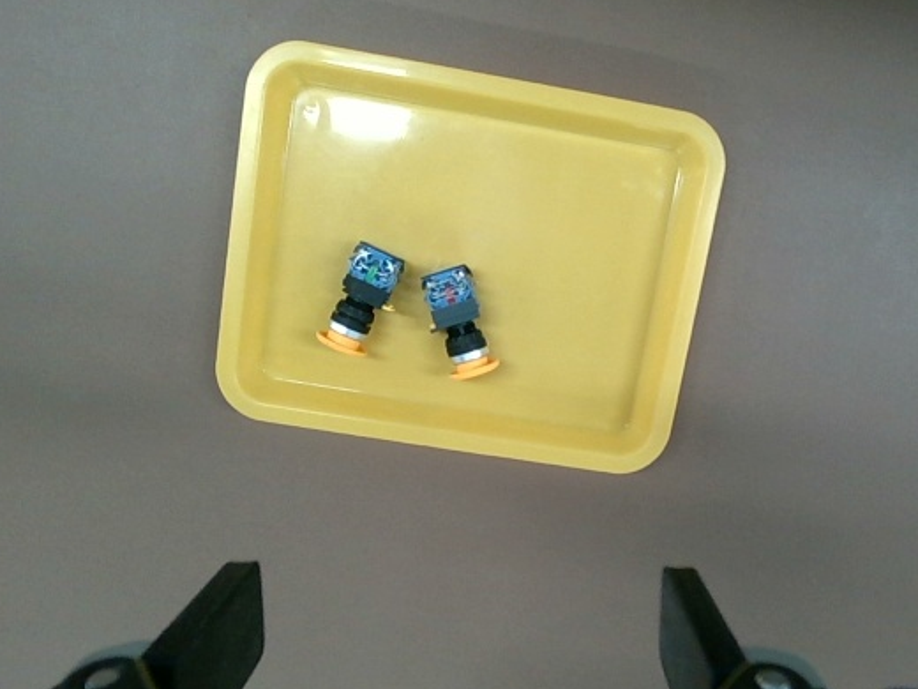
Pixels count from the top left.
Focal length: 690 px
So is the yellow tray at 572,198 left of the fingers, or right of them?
Right.
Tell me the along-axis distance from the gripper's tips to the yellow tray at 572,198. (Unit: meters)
0.357 m.
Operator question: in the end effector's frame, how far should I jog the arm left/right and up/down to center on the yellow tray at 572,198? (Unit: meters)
0.058 m to the right, 0.118 m up.
